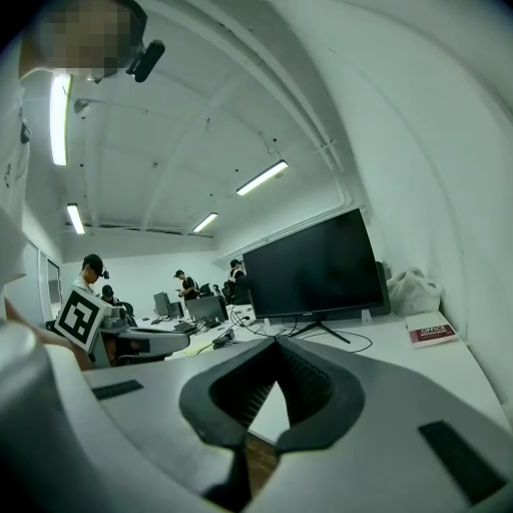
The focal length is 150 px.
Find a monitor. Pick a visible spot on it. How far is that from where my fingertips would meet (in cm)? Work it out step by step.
Where the fingertips would meet: at (270, 329), depth ~ 10.7 cm
Monitor: at (316, 266), depth ~ 58.6 cm
Ahead = object depth - fingertip depth = 58.6 - 10.7 = 47.9 cm
Right of the fingertips ~ 15.0 cm
Down from the fingertips ~ -2.2 cm
Distance = sqrt(ahead**2 + right**2 + down**2) = sqrt(47.9**2 + 15.0**2 + (-2.2)**2) = 50.2 cm
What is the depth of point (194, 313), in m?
1.443
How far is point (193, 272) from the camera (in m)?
4.169
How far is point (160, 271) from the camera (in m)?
3.465
